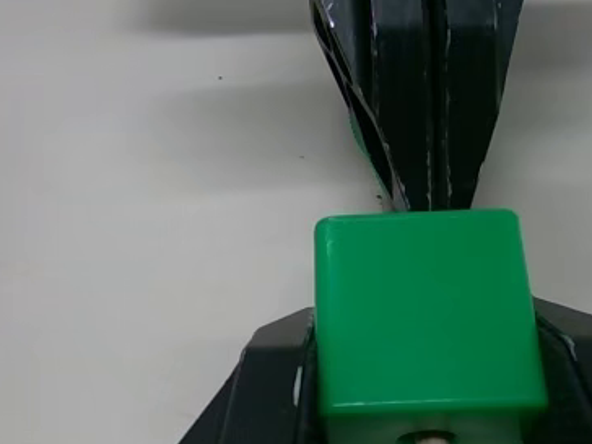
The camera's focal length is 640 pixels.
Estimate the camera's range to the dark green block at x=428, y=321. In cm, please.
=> It's about 7.7 cm away.
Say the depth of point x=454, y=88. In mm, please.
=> Somewhere near 92 mm.
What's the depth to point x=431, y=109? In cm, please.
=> Maybe 9.3 cm.
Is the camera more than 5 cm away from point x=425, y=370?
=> yes
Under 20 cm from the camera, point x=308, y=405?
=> yes
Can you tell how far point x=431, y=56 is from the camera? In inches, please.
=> I'd estimate 3.7 in.
